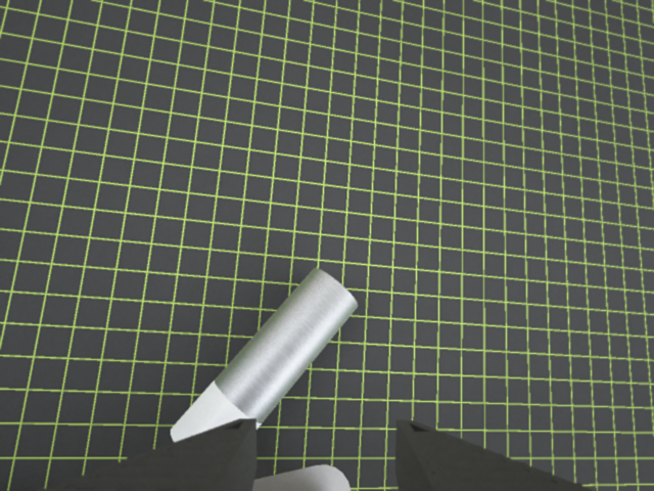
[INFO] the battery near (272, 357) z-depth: 12.8 centimetres
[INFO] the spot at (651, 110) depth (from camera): 20.7 centimetres
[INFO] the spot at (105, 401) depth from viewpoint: 13.5 centimetres
